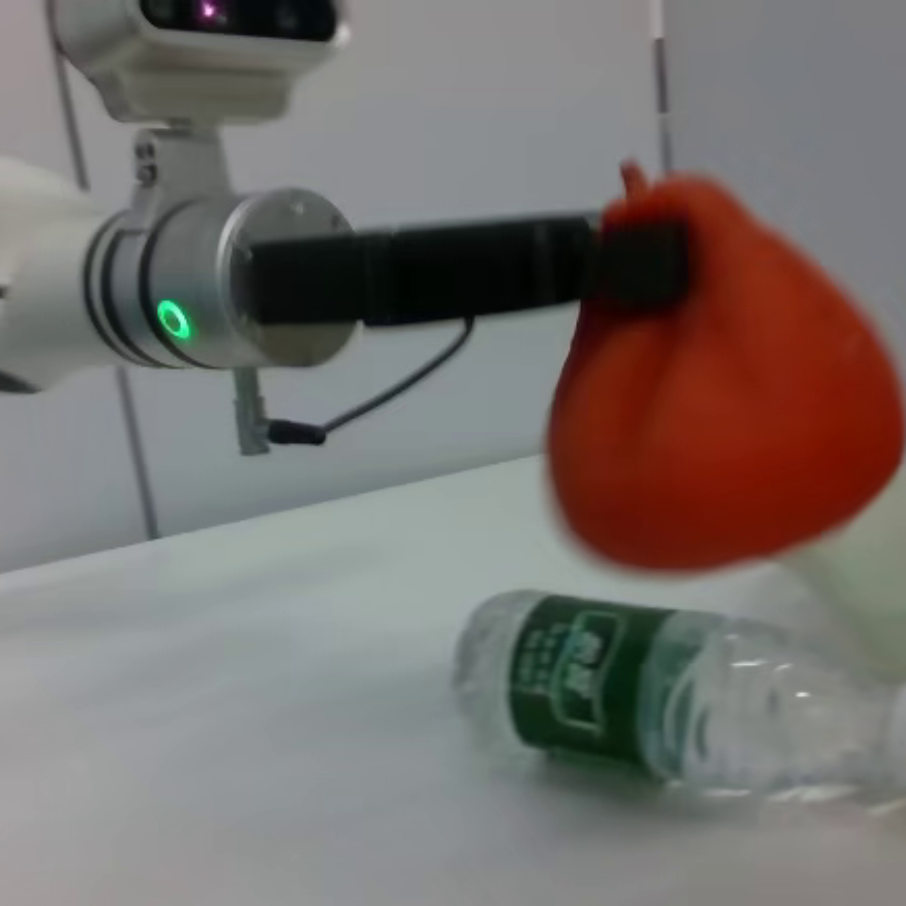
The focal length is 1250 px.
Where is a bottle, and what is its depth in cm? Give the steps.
Location: (710, 703)
Endpoints: (694, 787), (726, 618)
Size in the image = sqrt((726 - 694)^2 + (787 - 618)^2) = 172 px
Actual size: about 5.9 cm
Depth = focal length * actual size / size in the image = 1250 * 5.9 / 172 = 42.9 cm
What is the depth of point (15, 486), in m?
0.83
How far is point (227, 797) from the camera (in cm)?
48.4
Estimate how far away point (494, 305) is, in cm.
34.0
